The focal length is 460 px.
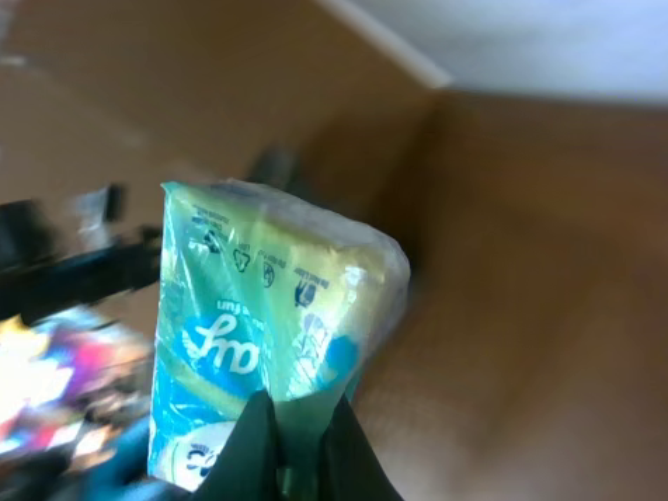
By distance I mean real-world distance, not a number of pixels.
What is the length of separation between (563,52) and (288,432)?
0.61m

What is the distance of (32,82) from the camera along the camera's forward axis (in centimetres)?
74.0

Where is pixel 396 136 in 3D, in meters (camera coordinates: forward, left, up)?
(0.954, -0.127, 0.235)

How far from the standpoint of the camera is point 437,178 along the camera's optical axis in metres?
0.82

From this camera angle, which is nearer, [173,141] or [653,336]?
[653,336]

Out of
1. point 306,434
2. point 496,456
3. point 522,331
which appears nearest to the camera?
point 306,434

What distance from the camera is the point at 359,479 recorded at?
0.06 meters

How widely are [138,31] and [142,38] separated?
1.3 centimetres

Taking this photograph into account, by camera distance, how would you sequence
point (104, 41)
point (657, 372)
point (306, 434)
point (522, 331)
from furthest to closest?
point (104, 41) > point (522, 331) > point (657, 372) > point (306, 434)

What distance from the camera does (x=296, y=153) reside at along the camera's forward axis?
89.7cm

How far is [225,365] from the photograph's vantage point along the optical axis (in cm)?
9.6

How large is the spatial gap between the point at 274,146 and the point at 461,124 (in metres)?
0.35

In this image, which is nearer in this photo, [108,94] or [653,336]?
[653,336]

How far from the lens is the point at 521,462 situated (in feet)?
1.48

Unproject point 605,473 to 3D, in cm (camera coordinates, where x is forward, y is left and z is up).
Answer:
(39.2, -22.2, -18.4)

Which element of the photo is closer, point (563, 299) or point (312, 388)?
point (312, 388)

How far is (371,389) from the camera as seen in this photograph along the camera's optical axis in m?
0.69

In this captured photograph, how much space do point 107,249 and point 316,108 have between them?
53.1cm

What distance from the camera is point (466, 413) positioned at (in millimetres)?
529

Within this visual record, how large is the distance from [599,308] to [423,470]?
26.4 centimetres

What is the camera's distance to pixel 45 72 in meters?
0.74

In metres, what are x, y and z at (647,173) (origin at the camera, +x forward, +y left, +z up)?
(0.493, -0.321, 0.079)

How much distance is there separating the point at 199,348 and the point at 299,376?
0.03m
